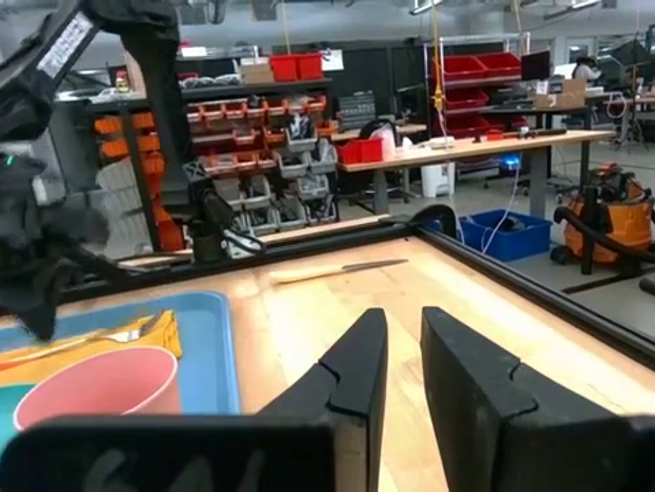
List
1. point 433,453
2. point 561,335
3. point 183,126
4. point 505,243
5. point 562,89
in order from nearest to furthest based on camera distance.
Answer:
point 433,453 < point 561,335 < point 183,126 < point 505,243 < point 562,89

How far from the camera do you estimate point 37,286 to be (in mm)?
442

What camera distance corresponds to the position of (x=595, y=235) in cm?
211.3

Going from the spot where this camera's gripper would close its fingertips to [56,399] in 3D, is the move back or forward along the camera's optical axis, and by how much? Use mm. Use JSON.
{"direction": "forward", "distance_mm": 148}

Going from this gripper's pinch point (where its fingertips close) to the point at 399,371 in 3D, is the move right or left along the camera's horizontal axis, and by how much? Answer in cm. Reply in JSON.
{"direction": "right", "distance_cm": 5.2}

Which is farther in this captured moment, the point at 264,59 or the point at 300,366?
the point at 264,59

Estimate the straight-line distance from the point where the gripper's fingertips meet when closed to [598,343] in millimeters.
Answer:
397

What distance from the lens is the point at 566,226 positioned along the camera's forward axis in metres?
2.35

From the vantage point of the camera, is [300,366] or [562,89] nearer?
[300,366]

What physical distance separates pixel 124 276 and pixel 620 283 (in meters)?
2.22

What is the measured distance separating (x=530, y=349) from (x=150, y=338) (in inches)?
16.33

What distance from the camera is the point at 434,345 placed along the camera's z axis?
8.8 centimetres

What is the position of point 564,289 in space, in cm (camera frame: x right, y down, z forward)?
(116.4, 21.1, 208.9)

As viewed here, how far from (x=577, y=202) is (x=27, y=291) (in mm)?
2449

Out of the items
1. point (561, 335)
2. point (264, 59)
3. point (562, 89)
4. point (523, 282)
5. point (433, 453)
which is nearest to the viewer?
point (433, 453)

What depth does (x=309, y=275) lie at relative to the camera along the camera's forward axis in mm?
665

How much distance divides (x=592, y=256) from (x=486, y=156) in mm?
758

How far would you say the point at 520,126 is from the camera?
339.7 centimetres

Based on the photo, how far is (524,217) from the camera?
257.7cm

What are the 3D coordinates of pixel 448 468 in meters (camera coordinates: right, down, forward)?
(0.023, 0.042, 0.082)

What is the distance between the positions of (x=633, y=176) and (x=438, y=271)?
2124 millimetres

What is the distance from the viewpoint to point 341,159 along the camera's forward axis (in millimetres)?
2220

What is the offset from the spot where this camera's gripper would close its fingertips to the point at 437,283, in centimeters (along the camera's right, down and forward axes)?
(13.2, 3.2, 48.5)

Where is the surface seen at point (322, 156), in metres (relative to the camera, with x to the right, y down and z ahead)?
(-0.018, -0.428, 2.130)

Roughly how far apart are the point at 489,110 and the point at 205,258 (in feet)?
10.50

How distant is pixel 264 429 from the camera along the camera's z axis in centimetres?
3.5
